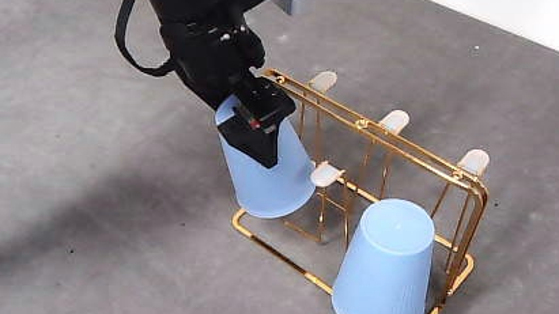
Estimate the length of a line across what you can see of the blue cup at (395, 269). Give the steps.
Physical size ~ 6.8 cm
Edge pixels: (346, 250), (428, 282)
Size in the image = sqrt((428 - 346)**2 + (282 - 250)**2) = 88 px
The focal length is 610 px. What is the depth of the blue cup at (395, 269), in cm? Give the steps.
Distance = focal length * physical size / size in the image = 610 * 6.8 / 88 = 47.1 cm
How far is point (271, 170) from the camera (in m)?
0.501
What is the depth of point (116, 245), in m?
0.652
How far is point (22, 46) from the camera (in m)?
0.862
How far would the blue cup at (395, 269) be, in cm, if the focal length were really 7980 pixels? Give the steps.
Distance = focal length * physical size / size in the image = 7980 * 6.8 / 88 = 616.6 cm
